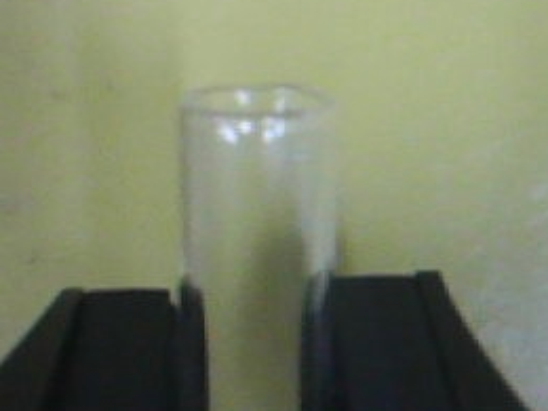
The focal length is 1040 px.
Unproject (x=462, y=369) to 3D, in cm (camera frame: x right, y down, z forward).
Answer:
(1.6, 1.4, 9.3)

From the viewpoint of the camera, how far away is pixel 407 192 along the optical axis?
15.9 centimetres

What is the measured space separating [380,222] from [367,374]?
68 mm

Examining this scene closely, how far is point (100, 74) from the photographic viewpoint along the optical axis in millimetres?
161

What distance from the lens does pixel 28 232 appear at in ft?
0.525

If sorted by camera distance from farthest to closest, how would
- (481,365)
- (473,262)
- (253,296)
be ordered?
(473,262), (253,296), (481,365)

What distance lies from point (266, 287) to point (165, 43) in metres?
0.056

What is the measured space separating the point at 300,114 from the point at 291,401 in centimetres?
5.0

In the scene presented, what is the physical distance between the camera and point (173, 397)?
0.306 ft

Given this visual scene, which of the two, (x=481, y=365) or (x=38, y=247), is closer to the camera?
(x=481, y=365)

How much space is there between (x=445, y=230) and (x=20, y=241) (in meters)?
0.065

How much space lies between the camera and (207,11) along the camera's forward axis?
0.526 ft

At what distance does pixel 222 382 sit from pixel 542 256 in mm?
62

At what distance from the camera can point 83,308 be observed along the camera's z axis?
0.340 feet

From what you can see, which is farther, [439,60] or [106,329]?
[439,60]

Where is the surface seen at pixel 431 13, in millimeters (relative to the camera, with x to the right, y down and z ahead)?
(25, -30, 160)

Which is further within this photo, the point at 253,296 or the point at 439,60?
the point at 439,60

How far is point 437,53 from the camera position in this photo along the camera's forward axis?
16.0cm

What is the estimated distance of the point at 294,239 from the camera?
0.123 metres

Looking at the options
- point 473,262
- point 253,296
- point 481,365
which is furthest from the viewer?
point 473,262

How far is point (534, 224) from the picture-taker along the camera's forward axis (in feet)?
0.519

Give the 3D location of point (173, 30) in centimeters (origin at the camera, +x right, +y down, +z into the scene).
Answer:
(-1.6, -2.7, 16.1)
